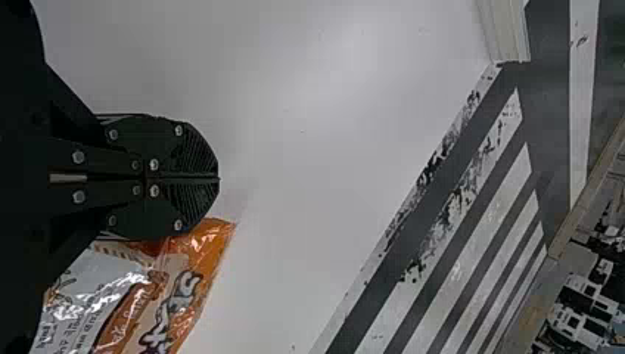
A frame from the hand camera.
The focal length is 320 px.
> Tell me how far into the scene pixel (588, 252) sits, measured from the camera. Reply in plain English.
Pixel (588, 252) sits 5.1 metres from the camera.
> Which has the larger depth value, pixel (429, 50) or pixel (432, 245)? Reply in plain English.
Looking at pixel (429, 50) and pixel (432, 245), the one further back is pixel (432, 245).
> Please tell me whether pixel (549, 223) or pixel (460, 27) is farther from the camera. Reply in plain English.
Of the pair pixel (549, 223) and pixel (460, 27), the one farther out is pixel (549, 223).
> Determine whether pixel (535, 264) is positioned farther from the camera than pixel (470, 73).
Yes
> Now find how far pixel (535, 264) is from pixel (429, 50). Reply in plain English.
Pixel (429, 50) and pixel (535, 264) are 5.7 metres apart.
